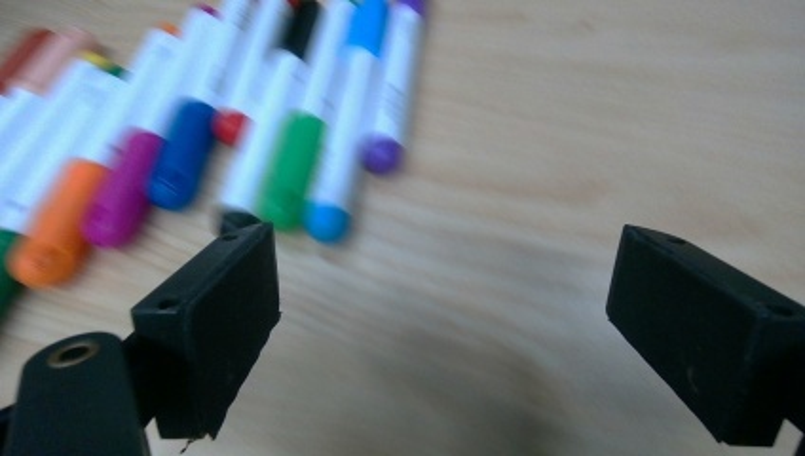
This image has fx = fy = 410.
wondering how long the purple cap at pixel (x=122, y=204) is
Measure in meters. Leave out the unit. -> 0.046
